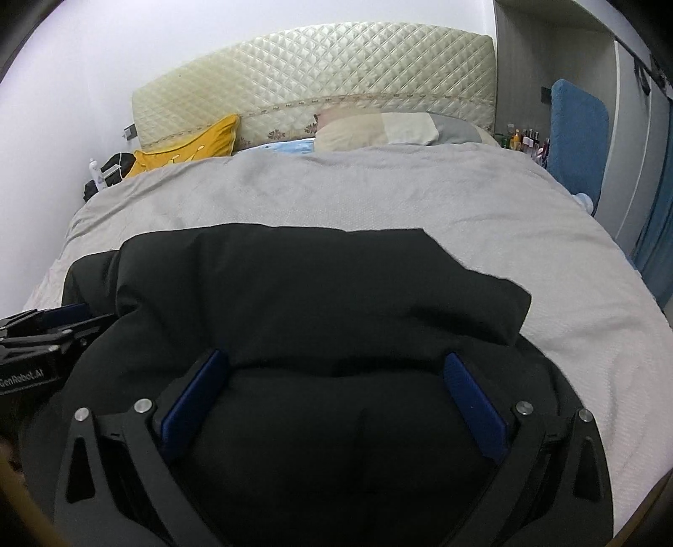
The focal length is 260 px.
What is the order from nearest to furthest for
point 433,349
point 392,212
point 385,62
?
point 433,349
point 392,212
point 385,62

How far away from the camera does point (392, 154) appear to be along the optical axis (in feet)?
2.00

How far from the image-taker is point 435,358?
0.377 feet

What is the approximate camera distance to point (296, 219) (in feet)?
1.43

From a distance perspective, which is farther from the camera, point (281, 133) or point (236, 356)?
point (281, 133)

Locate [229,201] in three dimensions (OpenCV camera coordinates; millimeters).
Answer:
(-227, -166, 513)

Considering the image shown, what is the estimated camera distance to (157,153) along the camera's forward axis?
0.88 metres

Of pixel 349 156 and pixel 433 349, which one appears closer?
pixel 433 349

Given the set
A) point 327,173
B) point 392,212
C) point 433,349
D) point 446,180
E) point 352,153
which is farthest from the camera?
point 352,153

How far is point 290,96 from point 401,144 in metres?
0.55

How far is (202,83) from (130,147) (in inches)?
27.48

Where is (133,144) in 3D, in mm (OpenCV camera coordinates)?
(-1188, -786, 1029)

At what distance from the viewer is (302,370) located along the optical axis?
4.55 inches

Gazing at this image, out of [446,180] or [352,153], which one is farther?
[352,153]

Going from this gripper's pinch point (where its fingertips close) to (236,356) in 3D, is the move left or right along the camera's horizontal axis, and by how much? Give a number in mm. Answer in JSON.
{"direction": "left", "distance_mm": 50}

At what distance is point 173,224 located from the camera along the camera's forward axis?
47.5cm

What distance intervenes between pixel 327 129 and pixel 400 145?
0.899 ft

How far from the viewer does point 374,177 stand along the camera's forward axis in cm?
52.5

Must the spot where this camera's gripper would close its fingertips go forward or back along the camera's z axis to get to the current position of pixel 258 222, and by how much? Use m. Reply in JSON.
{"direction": "forward", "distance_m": 0.313}

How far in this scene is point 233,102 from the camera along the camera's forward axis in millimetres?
866

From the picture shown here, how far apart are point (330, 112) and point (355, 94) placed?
0.445 feet

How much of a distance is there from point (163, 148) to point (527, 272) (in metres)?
1.40

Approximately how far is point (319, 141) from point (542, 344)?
0.81m

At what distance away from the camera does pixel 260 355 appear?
0.12 meters

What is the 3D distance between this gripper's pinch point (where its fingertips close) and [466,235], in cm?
32.5

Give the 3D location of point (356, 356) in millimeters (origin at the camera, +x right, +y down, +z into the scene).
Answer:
(11, 37, 115)

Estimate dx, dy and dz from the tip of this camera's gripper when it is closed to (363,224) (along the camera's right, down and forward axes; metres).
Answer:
(0.046, -0.122, 0.278)
